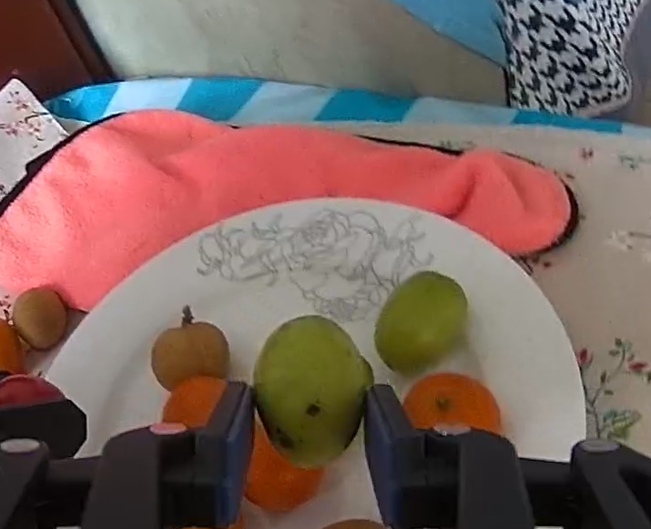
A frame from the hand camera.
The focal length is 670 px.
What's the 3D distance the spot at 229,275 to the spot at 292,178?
5.3 cm

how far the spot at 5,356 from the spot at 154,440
22.6 cm

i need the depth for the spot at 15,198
33.2 cm

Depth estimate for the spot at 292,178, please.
30.0 cm

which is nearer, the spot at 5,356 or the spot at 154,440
the spot at 154,440

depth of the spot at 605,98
48.6 cm

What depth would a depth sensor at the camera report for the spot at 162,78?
45.3 cm

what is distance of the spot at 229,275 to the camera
28.1 cm

